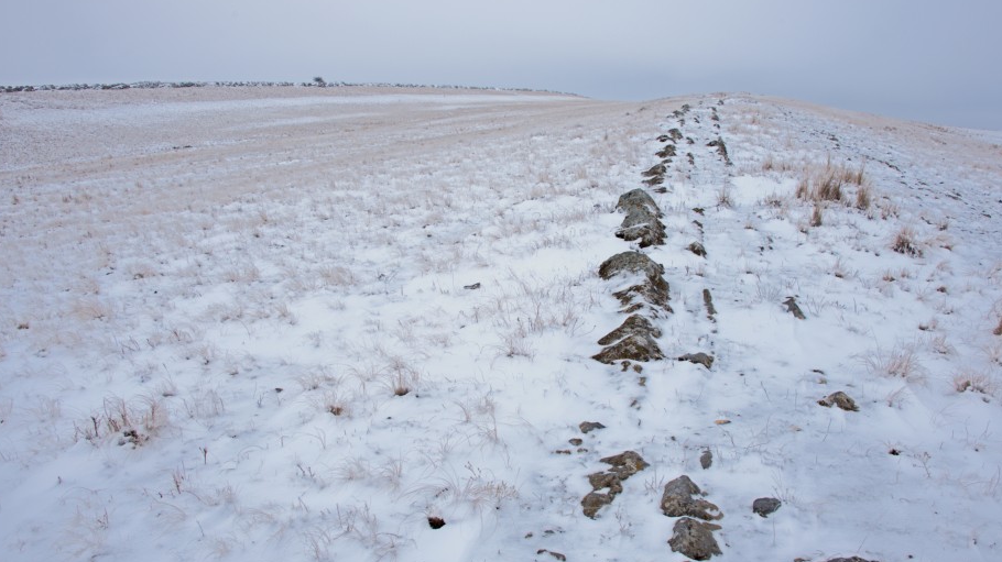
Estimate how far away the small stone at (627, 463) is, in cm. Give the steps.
Edge pixels: (608, 471), (639, 454)
True size ≈ 24.3 cm
Size in pixels = sqrt((639 - 608)^2 + (471 - 454)^2) = 35 px
Focal length ≈ 500 px
Depth = focal length * true size / size in pixels = 500 * 24.3 / 35 = 347.1 cm
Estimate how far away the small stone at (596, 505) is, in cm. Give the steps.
Edge pixels: (586, 516), (611, 493)
True size ≈ 21.8 cm
Size in pixels = sqrt((611 - 586)^2 + (516 - 493)^2) = 34 px
Depth = focal length * true size / size in pixels = 500 * 21.8 / 34 = 320.6 cm
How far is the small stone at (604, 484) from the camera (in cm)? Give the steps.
Edge pixels: (588, 479), (621, 484)
True size ≈ 22.3 cm
Size in pixels = sqrt((621 - 588)^2 + (484 - 479)^2) = 33 px
Depth = focal length * true size / size in pixels = 500 * 22.3 / 33 = 337.9 cm
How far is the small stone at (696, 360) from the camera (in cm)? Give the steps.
Edge pixels: (679, 356), (712, 365)
True size ≈ 31.3 cm
Size in pixels = sqrt((712 - 679)^2 + (365 - 356)^2) = 34 px
Depth = focal length * true size / size in pixels = 500 * 31.3 / 34 = 460.3 cm
